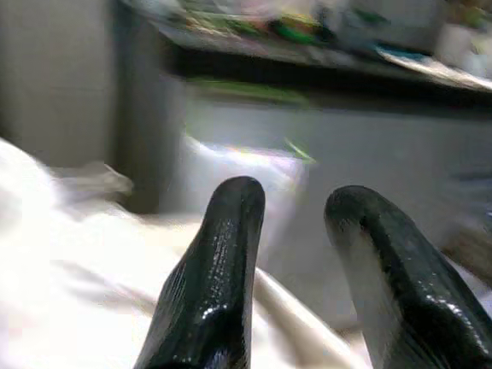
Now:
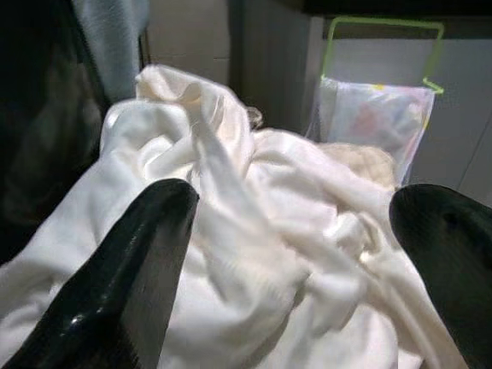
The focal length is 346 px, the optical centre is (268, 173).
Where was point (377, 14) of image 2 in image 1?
[244, 85]
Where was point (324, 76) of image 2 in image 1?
[189, 136]
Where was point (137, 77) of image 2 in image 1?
out of view
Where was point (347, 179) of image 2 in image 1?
hidden
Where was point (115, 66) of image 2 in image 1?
out of view
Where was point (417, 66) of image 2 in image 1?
[283, 133]
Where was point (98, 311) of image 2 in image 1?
on the gripper
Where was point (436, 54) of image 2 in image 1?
[300, 123]
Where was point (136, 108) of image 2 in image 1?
out of view
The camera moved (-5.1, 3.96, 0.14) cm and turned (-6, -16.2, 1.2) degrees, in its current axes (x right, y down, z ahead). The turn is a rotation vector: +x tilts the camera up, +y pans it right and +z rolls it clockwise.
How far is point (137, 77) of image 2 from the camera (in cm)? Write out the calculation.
In image 1: out of view, so can't triangulate
Depth by eye ≈ 30.9 cm
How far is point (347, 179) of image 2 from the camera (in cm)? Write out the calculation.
In image 1: hidden, so can't triangulate
Depth by eye ≈ 26.5 cm
